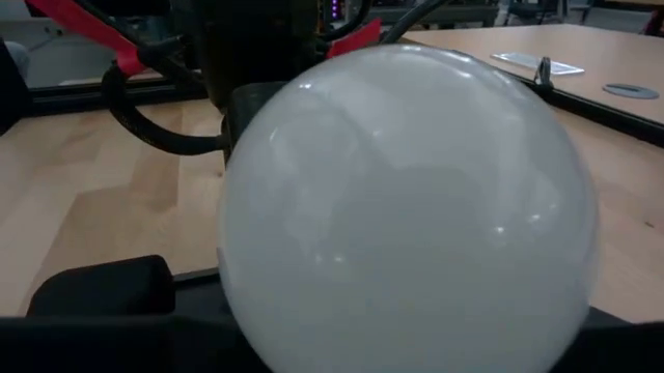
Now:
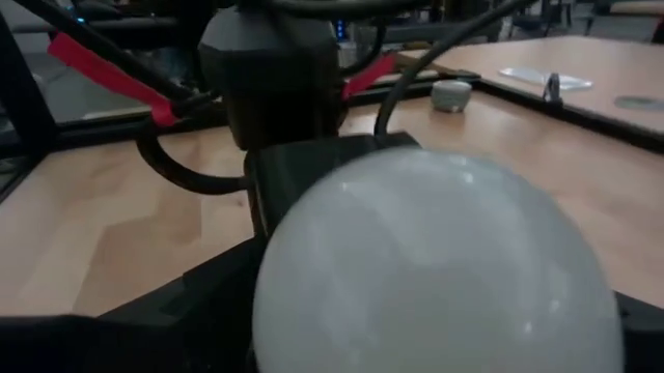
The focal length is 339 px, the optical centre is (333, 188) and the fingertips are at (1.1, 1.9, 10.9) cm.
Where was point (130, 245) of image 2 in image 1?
[103, 212]
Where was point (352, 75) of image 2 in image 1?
[337, 39]
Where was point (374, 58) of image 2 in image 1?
[360, 22]
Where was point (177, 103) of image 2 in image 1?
[144, 48]
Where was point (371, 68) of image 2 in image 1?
[357, 33]
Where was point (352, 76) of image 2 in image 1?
[336, 39]
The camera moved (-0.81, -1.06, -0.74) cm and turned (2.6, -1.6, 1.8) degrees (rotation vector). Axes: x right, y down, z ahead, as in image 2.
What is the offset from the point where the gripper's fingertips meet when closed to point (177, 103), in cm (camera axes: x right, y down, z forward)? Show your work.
In image 1: (144, 48)
Lens distortion: small
Without the rotation = (144, 48) rotated by (-2.6, 1.6, -1.8) degrees = (155, 73)
Parallax in y = 73 - 103 = -30 px
Pixels from centre = 73 - 188 = -115 px
Depth = (focal length · move down - pixels from centre · move ahead) / parallax = (339 · (-1.06) - (-115) · (-0.74)) / (-30) = (-359.34 - 85.1) / (-30) = -444.44 / (-30) = 14.8 cm
Right of the camera = (x - centre x) · depth / focal length = (177 - 333) · 14.8 / 339 = -6.8 cm
Down from the camera = (y - centre y) · depth / focal length = (103 - 188) · 14.8 / 339 = -3.7 cm
From the fingertips = (right, down, depth) - fingertips = (-6.8, -3.7, 14.8) - (1.1, 1.9, 10.9) = (-7.9, -5.6, 3.9) cm
Would closing now pinch that exact spot? no
